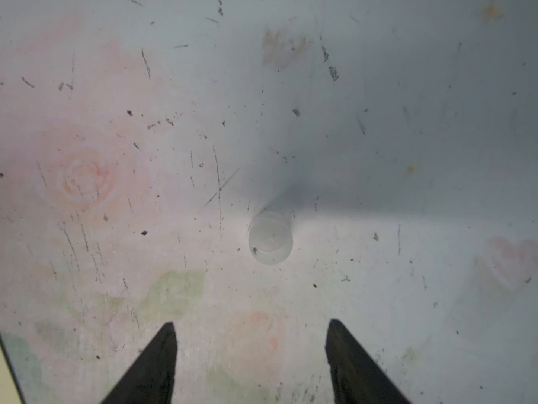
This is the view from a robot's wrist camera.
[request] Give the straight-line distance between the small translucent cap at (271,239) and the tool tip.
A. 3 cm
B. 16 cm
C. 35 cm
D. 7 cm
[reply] D. 7 cm
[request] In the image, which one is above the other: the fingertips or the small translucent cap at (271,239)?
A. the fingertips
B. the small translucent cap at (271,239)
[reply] B. the small translucent cap at (271,239)
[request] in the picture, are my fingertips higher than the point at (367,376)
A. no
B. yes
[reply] B. yes
